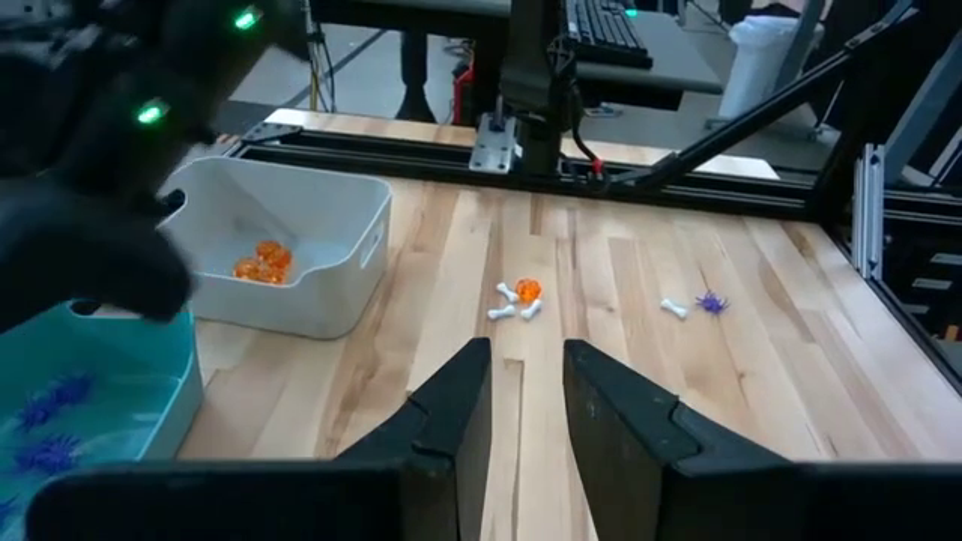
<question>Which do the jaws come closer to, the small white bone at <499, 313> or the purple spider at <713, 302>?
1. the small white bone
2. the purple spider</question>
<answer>1</answer>
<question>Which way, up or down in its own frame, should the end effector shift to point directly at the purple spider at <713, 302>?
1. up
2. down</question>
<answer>2</answer>
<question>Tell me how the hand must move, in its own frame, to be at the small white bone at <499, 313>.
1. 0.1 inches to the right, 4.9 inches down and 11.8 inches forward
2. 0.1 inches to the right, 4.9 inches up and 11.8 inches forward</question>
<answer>1</answer>
